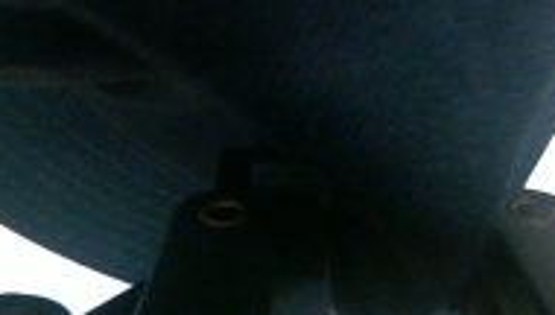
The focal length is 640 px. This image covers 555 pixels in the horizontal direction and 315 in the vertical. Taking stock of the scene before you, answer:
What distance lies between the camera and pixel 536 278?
0.067 meters

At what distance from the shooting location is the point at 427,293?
84 millimetres

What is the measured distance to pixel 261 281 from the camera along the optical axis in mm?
67

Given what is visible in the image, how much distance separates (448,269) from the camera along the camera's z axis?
3.22 inches

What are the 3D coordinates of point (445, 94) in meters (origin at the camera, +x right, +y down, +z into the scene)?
(0.020, -0.008, 0.075)

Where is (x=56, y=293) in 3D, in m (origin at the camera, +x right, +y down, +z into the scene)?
(-0.069, 0.042, 0.204)

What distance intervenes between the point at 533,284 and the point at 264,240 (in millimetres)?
29

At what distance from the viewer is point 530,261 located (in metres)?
0.070

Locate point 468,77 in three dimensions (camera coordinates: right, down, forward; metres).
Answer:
(0.023, -0.010, 0.074)

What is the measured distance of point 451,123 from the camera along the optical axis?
76 millimetres

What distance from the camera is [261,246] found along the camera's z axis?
7.3cm

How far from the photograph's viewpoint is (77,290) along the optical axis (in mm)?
204

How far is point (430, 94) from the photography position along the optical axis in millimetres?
75
